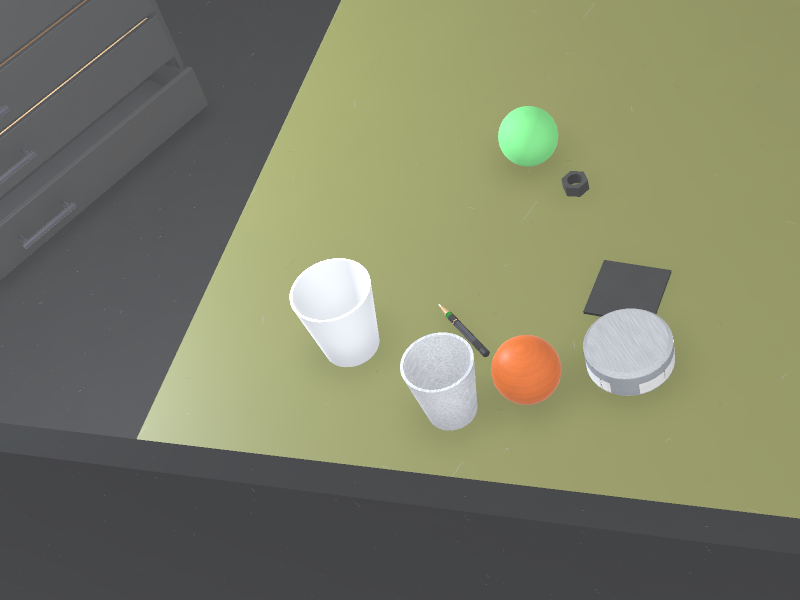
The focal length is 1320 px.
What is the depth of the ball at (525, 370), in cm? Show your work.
True span ~ 6.5 cm
Opposite edges: (491, 370), (561, 370)
Span in pixels = 561 - 491 = 70 px
Depth = focal length * true span / span in pixels = 1320 * 6.5 / 70 = 122.6 cm
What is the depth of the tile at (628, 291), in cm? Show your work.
True span ~ 7.0 cm
Opposite edges: (593, 286), (661, 297)
Span in pixels = sqrt((661 - 593)**2 + (297 - 286)**2) = 69 px
Depth = focal length * true span / span in pixels = 1320 * 7.0 / 69 = 133.9 cm
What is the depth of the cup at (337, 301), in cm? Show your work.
True span ~ 11.0 cm
Opposite edges: (312, 265), (374, 353)
Span in pixels = sqrt((374 - 312)**2 + (353 - 265)**2) = 108 px
Depth = focal length * true span / span in pixels = 1320 * 11.0 / 108 = 134.4 cm
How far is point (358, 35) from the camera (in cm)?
171.3
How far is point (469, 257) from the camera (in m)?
1.415
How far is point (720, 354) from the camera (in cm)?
126.0
